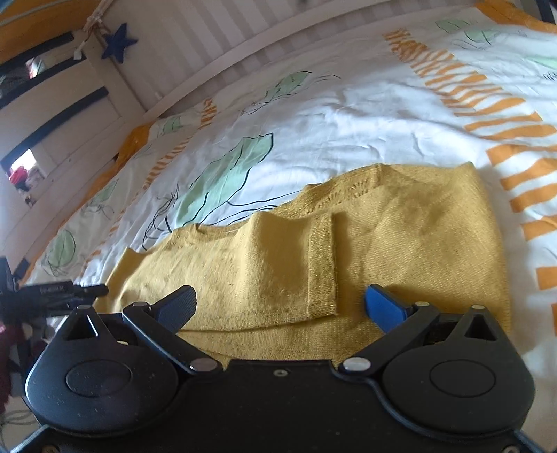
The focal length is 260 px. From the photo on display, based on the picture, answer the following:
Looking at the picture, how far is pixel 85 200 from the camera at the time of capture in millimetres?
898

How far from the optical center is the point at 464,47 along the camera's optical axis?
33.9 centimetres

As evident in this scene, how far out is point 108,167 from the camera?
1.054 meters

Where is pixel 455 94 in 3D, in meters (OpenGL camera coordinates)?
(0.228, 0.176, -0.252)

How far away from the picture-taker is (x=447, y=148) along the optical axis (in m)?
0.192

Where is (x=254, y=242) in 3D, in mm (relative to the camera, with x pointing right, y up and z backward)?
(-20, -10, -193)

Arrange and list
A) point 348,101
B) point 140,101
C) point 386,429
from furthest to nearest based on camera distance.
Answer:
point 140,101, point 348,101, point 386,429

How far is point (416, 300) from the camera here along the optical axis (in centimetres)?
11.6

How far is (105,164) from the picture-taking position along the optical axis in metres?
1.045

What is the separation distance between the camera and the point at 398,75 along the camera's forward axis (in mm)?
394

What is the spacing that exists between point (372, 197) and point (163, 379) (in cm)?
17.3

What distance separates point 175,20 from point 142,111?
0.580 m

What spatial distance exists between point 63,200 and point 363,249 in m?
1.233

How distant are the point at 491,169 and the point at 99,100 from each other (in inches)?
62.03

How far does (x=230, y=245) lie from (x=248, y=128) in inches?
17.36

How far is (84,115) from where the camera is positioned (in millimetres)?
950

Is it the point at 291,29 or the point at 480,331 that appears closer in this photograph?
the point at 480,331

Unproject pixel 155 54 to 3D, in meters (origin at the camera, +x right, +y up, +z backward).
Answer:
(-0.661, 0.906, -1.012)

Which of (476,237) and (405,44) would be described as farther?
(405,44)

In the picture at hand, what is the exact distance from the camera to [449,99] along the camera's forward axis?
9.85 inches

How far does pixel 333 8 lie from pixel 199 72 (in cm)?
67.6

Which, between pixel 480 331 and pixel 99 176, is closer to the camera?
pixel 480 331

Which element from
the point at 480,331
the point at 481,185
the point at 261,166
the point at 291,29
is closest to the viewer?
the point at 480,331
